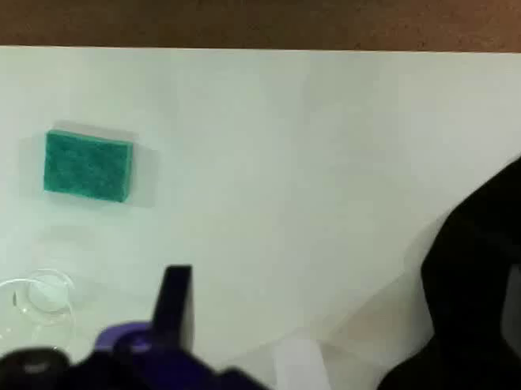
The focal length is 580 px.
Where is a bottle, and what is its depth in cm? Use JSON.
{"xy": [301, 377], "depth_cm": 58.0}
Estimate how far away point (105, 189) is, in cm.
58.6
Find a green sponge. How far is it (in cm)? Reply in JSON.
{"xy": [88, 166], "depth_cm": 57.9}
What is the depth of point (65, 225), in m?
0.61
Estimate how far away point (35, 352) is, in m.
0.11
